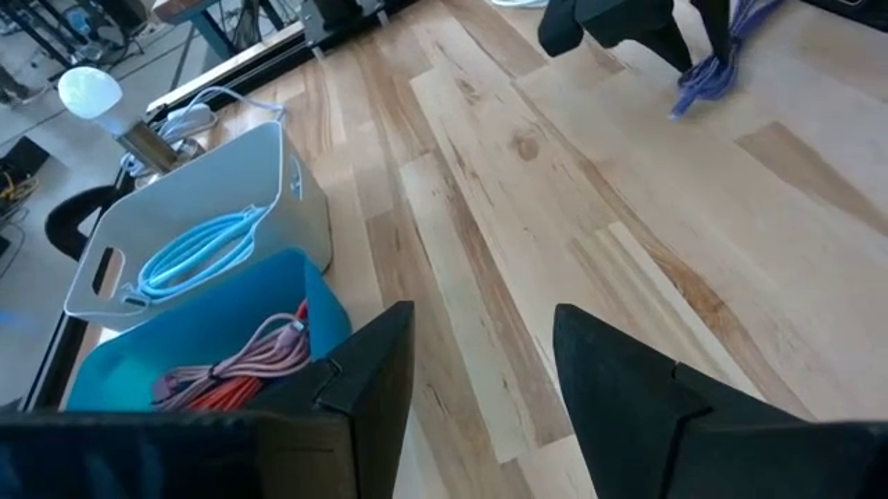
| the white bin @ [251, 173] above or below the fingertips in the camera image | above |
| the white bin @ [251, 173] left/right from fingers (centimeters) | 20.6 to the left |
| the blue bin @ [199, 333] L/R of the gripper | left |
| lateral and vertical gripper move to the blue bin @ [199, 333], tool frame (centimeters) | 20.0 to the left, then 11.8 down |
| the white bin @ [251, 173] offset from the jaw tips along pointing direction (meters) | 0.348 |
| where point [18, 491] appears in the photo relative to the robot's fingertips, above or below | below |
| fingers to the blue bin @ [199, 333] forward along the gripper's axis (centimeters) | 20.1 |
